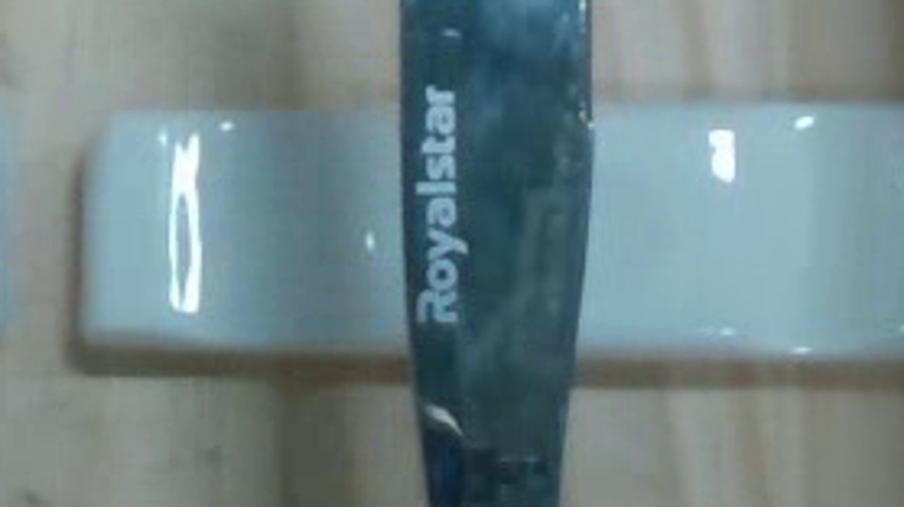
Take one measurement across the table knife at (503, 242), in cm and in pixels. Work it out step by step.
Actual size: about 1.5 cm
Endpoints: (404, 242), (586, 242)
Apparent size = 586 - 404 = 182 px
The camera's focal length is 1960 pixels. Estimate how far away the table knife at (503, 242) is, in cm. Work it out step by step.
Depth = focal length * actual size / apparent size = 1960 * 1.5 / 182 = 16.2 cm
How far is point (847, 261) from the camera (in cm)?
26.0
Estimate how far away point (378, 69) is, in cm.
27.3
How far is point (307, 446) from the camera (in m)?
0.267
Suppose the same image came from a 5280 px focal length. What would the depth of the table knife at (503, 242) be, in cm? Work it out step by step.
Depth = focal length * actual size / apparent size = 5280 * 1.5 / 182 = 43.5 cm
